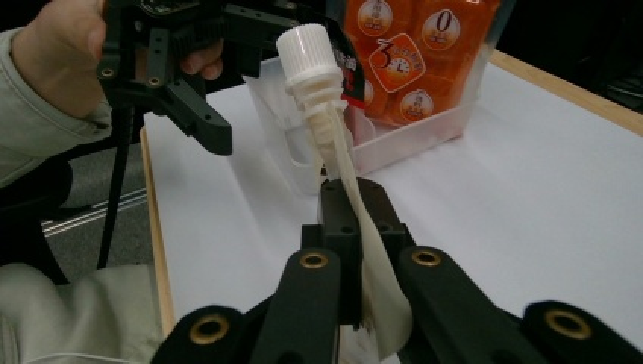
Question: how far between pixel column 169, row 166 and the white cap @ column 307, row 47
[m] No need to be exact.
Answer: 0.35 m

Question: how far between pixel column 263, row 291 and pixel column 338, row 257
[m] No need to be exact.
Answer: 0.22 m

Question: how far between pixel column 539, row 144 and pixel column 473, row 125
[m] No need to be exact.
Answer: 0.07 m

Question: how far between pixel column 363, row 18 and pixel column 398, row 234
[m] No need to be exact.
Answer: 0.32 m

Question: Can you tell me whether pixel column 398, row 234 or pixel column 363, row 18 is closer to the camera?
Answer: pixel column 398, row 234

